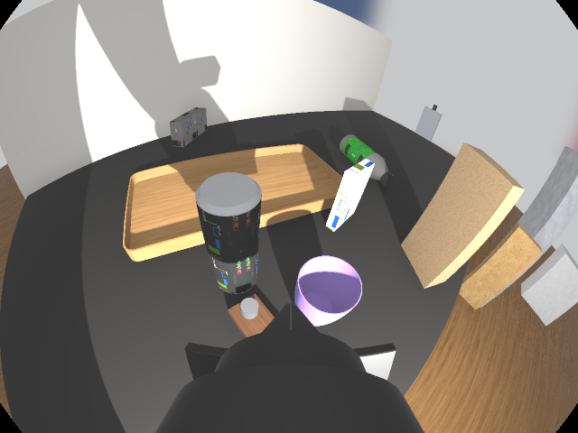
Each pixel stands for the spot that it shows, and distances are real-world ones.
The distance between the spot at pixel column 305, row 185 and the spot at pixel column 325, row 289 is 22.0 cm.
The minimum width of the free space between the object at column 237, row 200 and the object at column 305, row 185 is 3.8 cm.
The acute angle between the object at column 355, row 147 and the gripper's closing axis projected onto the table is 69°.
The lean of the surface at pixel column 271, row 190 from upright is 90°.
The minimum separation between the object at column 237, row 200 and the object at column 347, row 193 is 13.4 cm.
